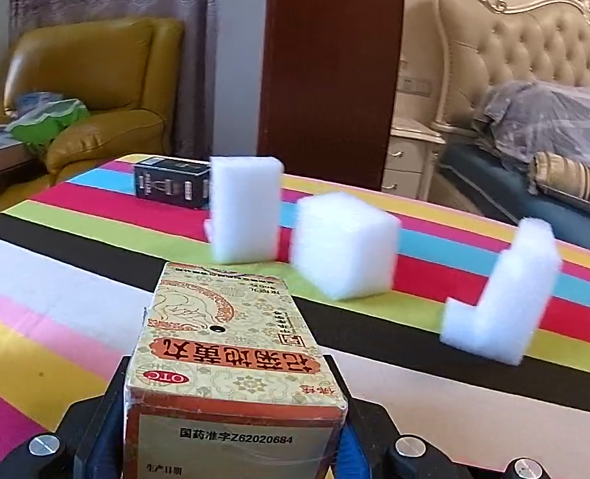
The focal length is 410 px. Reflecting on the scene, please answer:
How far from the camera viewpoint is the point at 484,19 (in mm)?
1636

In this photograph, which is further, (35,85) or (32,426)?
(35,85)

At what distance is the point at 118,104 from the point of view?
1.462 m

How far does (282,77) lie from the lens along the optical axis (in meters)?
0.771

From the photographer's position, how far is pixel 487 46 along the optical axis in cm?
167.6

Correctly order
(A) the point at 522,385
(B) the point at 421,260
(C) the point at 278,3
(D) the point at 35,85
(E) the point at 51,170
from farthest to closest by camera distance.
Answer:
1. (D) the point at 35,85
2. (E) the point at 51,170
3. (C) the point at 278,3
4. (B) the point at 421,260
5. (A) the point at 522,385

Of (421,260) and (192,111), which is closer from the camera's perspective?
(421,260)

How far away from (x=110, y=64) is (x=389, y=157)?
119.5 cm

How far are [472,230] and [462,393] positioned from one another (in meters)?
0.266

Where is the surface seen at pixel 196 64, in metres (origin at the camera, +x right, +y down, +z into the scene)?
(-0.411, -0.783, 1.676)

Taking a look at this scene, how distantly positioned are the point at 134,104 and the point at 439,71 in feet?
4.618

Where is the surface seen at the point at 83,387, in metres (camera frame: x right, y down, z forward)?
(-0.112, 0.079, 0.190)

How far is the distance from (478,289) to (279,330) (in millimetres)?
270

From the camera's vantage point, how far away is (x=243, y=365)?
9.3 centimetres

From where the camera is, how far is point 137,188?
42.7 centimetres

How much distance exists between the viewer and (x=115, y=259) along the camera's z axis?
31.0cm

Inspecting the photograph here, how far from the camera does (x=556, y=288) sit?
349mm

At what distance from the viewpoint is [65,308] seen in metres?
0.247

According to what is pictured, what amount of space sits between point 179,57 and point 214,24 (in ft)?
0.704

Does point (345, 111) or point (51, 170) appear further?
point (51, 170)

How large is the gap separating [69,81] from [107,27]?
0.281m

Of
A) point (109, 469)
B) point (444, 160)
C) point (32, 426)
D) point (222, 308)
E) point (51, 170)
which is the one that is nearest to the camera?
point (109, 469)

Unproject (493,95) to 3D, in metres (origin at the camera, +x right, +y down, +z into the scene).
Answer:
(0.866, -0.614, 1.548)
